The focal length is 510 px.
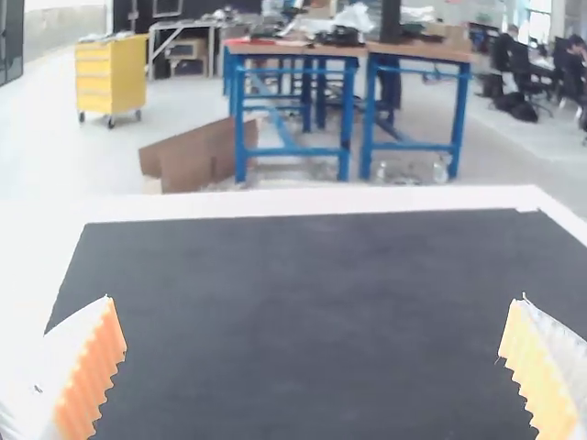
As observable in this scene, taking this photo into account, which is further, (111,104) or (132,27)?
(132,27)

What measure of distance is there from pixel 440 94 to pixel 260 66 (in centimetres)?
394.4

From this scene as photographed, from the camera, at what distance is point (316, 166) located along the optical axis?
372.1 cm

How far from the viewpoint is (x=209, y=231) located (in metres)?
0.904

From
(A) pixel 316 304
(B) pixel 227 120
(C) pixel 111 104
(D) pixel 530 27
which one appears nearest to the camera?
(A) pixel 316 304

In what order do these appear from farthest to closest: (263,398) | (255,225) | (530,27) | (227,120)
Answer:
(530,27) > (227,120) > (255,225) > (263,398)

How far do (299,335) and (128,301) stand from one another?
10.03 inches

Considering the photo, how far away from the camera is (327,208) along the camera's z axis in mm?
1031

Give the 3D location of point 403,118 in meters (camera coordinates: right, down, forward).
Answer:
(0.901, -1.150, 5.115)

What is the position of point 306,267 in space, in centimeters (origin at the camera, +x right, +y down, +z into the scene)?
(-1.5, 6.0, 80.7)

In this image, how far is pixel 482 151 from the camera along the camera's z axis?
467.0 cm

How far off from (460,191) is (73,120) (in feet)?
16.045

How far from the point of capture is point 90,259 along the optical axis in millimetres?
779

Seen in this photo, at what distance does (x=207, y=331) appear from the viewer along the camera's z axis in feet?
2.084

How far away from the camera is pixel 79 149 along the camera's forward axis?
3.968m

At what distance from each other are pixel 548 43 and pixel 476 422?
25.135ft

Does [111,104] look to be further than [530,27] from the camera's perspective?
No

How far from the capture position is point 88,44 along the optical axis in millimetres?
4362

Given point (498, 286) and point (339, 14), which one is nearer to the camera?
point (498, 286)

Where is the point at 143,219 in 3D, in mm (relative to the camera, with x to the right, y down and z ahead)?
(-338, -19, 940)

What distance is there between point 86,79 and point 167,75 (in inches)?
110.01

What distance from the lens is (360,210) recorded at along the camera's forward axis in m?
1.033

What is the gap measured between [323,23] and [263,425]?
11.699ft
